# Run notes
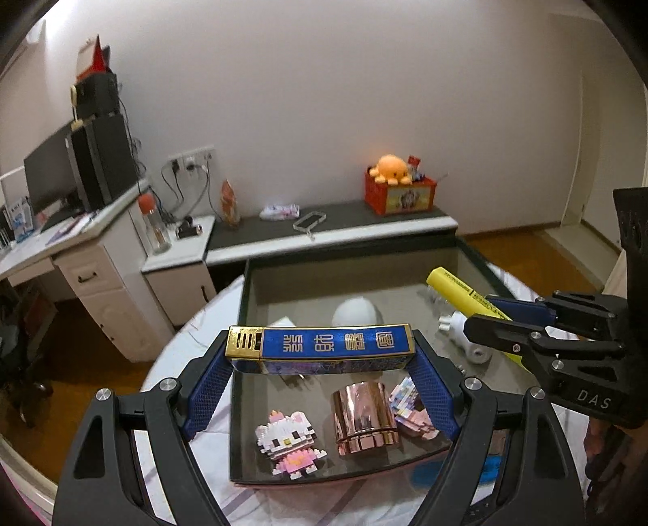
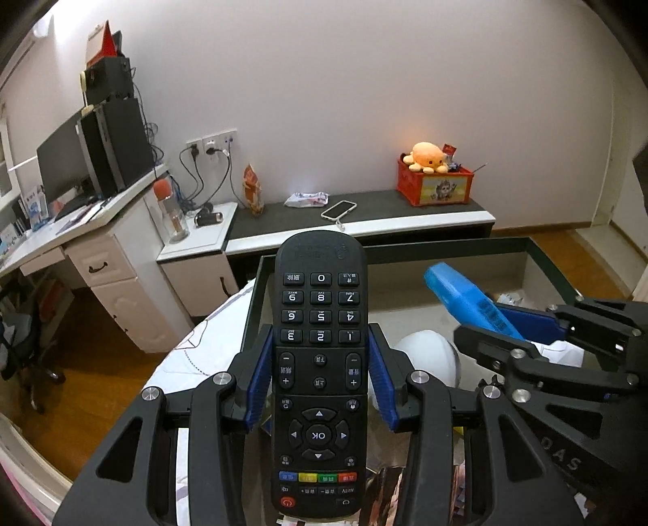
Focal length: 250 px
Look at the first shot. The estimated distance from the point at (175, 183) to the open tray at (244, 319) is 1.108 meters.
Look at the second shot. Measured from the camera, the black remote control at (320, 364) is 0.098 meters away.
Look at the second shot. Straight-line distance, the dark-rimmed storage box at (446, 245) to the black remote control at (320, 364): 0.162 meters.
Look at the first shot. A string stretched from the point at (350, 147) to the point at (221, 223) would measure 0.739 meters.
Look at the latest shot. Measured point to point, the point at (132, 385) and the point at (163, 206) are 0.855 meters apart.
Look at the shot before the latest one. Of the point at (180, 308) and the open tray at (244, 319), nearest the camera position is the open tray at (244, 319).
